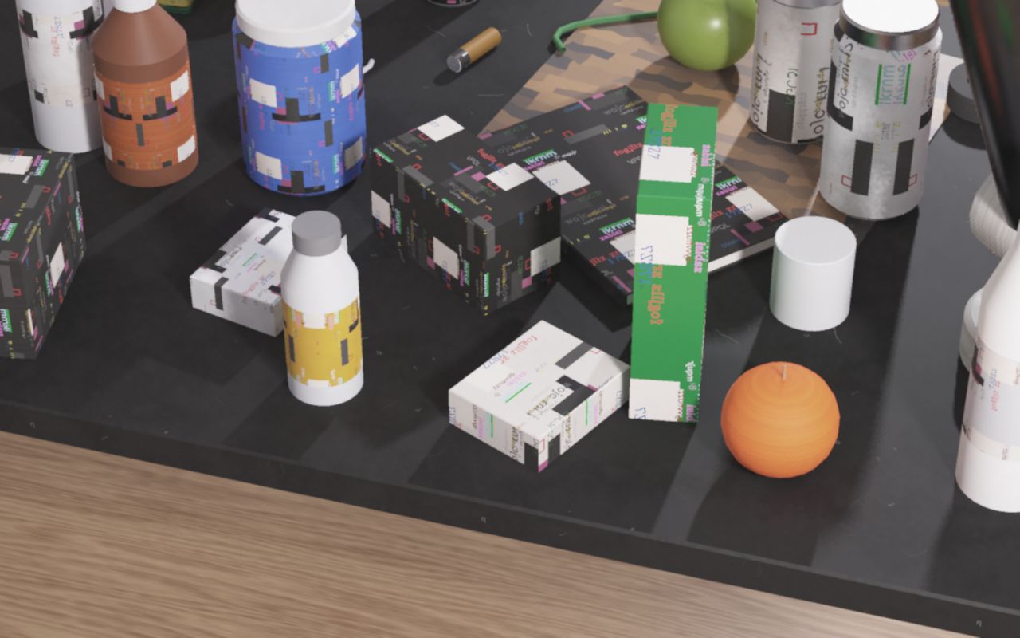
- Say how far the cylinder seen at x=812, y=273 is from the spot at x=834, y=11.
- Roughly 0.22 meters
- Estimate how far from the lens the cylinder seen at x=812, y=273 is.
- Roughly 1.58 meters
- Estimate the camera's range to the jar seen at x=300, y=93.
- Roughly 1.67 meters
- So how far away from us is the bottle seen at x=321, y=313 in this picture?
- Roughly 1.50 meters
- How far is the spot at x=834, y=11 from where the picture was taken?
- Roughly 1.70 meters
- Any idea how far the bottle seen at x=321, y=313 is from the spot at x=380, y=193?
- Roughly 0.18 meters
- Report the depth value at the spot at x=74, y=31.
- Roughly 1.71 meters
